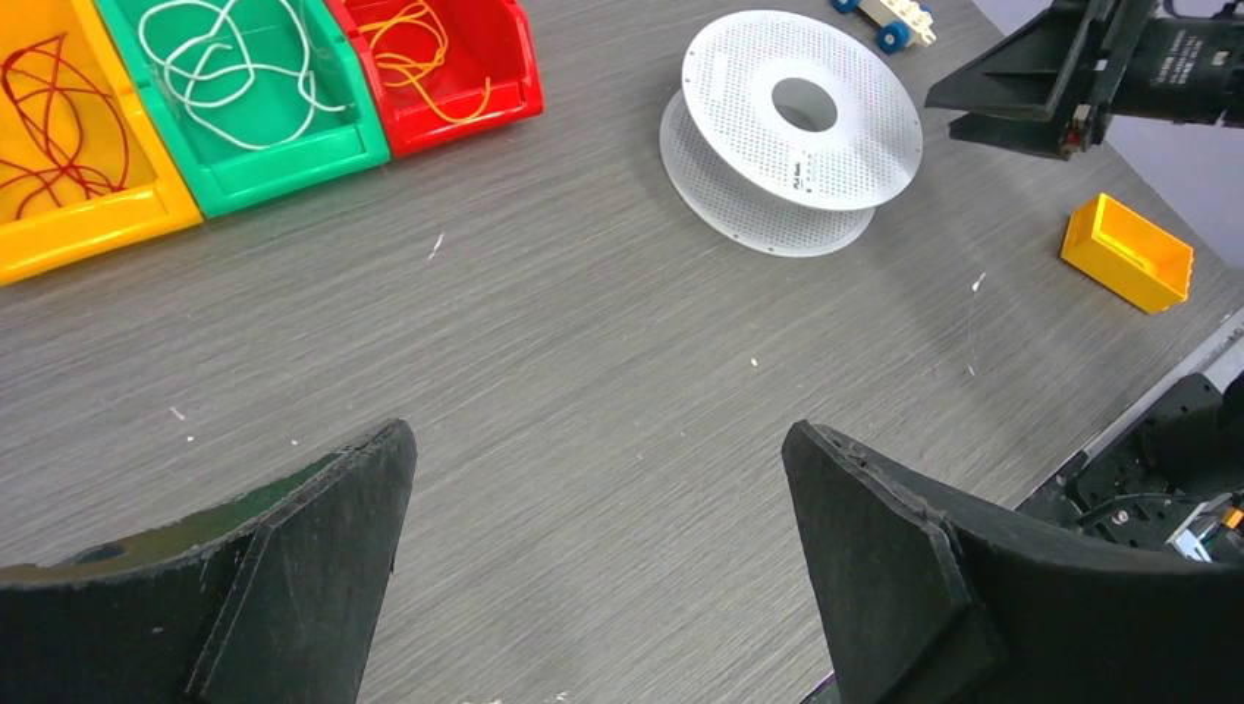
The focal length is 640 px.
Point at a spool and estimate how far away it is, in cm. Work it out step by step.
Pixel: (792, 138)
Edges: (675, 96), (910, 180)
Size in pixels = sqrt((910 - 675)**2 + (180 - 96)**2) = 250 px
Actual size ~ 18.9 cm
Depth = focal length * actual size / size in pixels = 640 * 18.9 / 250 = 48.4 cm
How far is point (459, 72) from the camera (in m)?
0.508
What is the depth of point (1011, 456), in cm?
47.8
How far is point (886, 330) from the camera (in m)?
0.501
